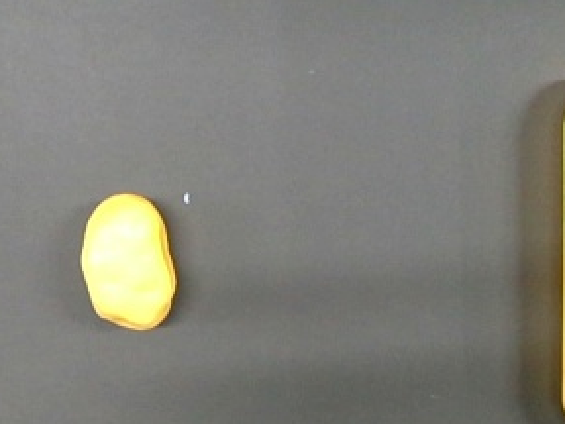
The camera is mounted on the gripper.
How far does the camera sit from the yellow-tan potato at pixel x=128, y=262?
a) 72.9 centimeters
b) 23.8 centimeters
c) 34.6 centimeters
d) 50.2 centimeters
d
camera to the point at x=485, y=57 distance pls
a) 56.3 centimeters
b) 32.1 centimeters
a
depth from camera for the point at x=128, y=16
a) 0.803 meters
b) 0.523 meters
b
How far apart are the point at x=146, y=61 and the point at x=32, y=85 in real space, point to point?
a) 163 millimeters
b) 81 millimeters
b
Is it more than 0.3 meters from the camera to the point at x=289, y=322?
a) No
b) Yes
b
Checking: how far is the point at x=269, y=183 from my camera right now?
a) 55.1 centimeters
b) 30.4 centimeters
a
